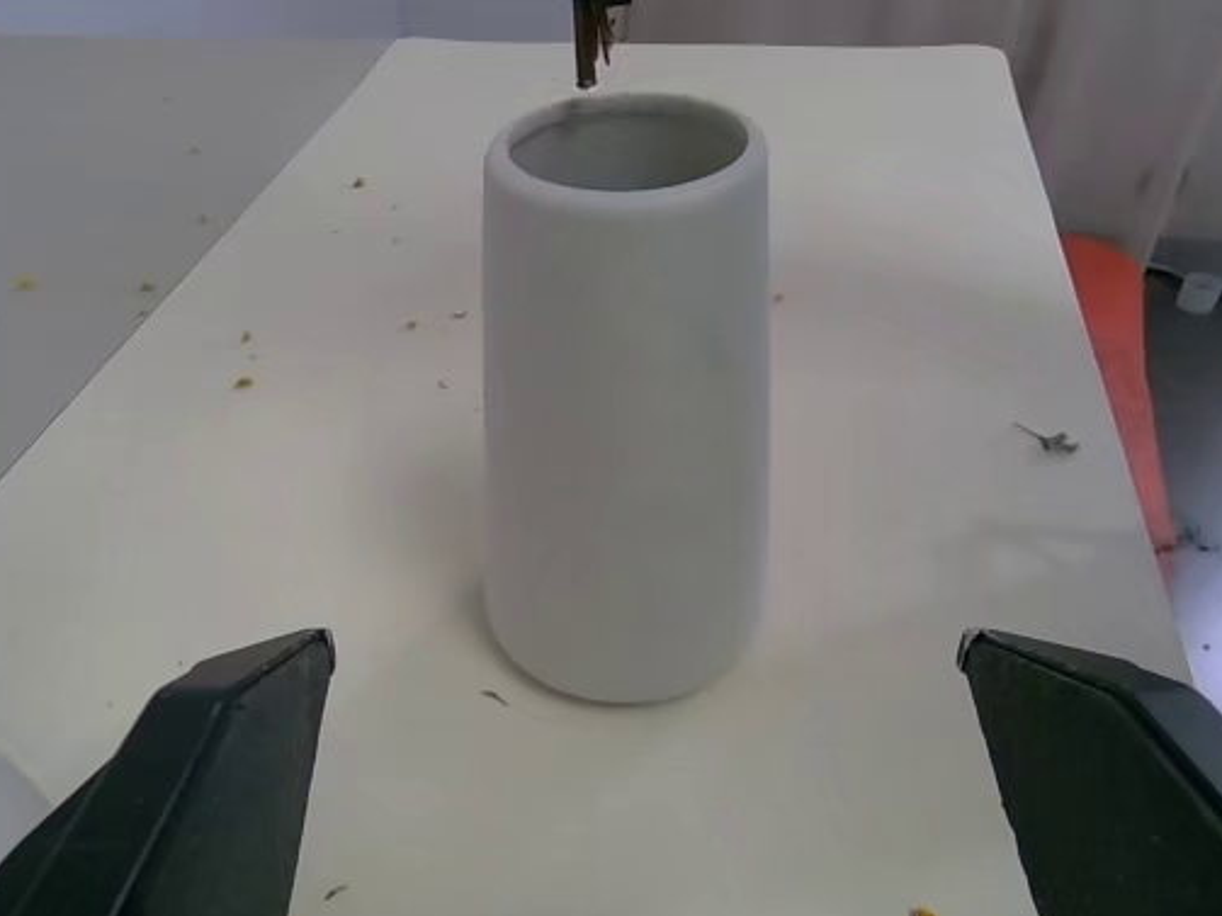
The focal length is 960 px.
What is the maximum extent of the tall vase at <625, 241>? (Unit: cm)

close to 14.8 cm

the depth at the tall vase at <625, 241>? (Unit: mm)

The camera is 180 mm from the tall vase at <625, 241>.

